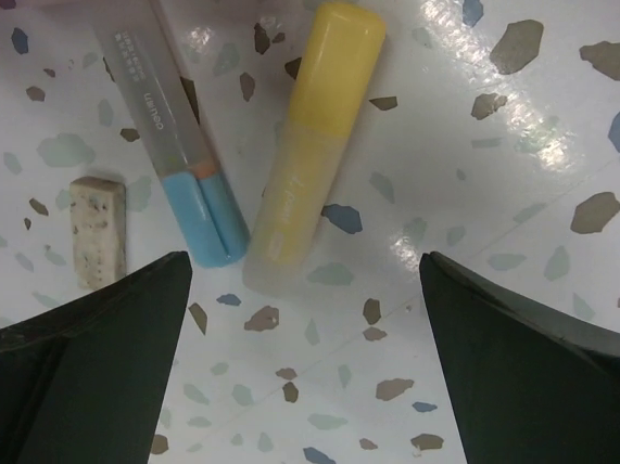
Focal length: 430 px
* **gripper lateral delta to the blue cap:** 0.04 m to the left
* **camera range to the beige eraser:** 0.18 m
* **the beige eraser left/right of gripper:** Left
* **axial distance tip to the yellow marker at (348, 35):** 0.05 m
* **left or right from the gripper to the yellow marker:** Right
